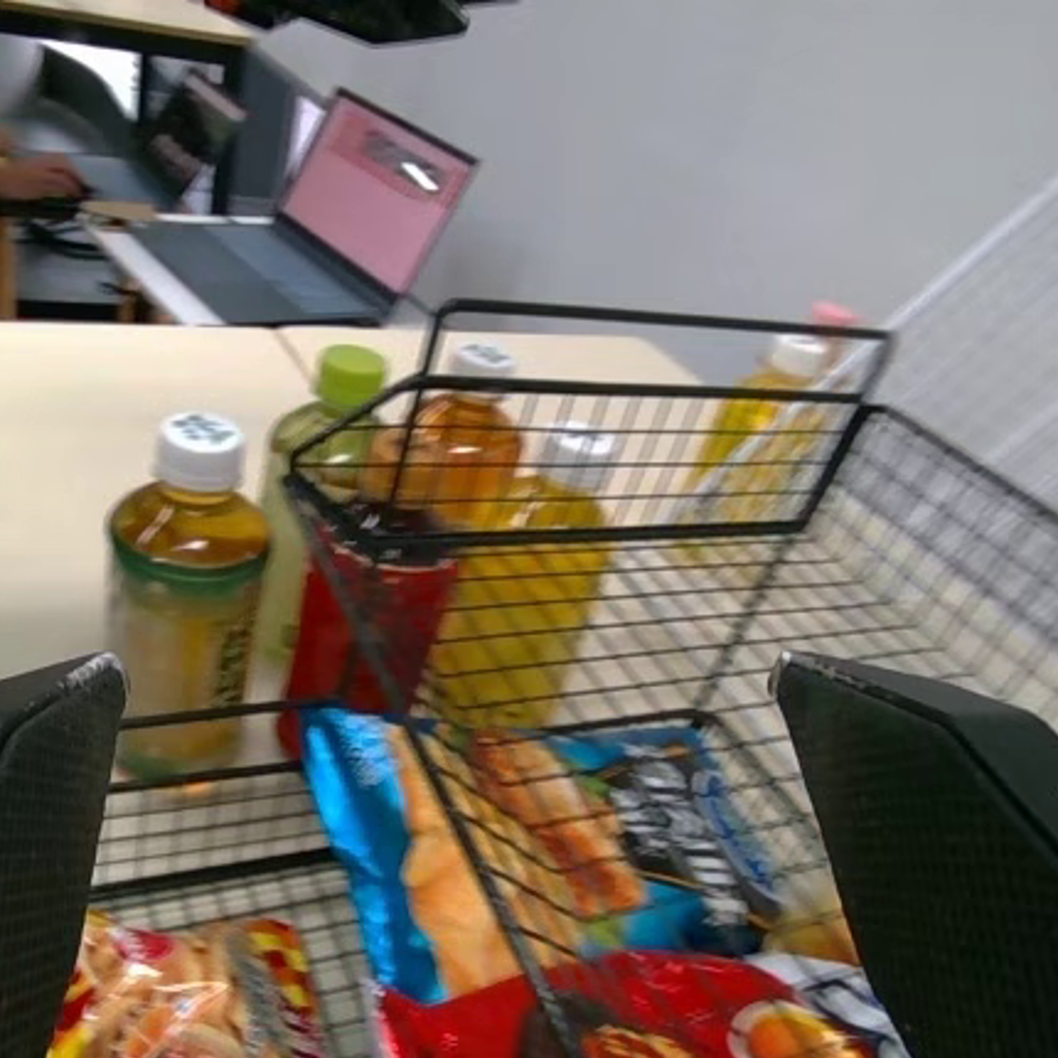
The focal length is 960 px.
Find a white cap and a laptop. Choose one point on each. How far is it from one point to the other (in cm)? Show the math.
White cap: at (200, 449), depth ≈ 31.5 cm
Laptop: at (375, 190), depth ≈ 126.1 cm
Offset in the image plane ≈ 49.0 cm
Depth offset = 126.1 - 31.5 = 94.6 cm
Straight-line distance = sqrt(offset in the image plane^2 + depth offset^2) = sqrt(49.0^2 + 94.6^2) = 106.5 cm
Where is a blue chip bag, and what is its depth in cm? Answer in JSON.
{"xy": [616, 847], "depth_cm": 30.2}
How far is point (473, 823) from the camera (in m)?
0.291
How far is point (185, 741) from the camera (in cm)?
37.2
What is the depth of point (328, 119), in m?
1.335
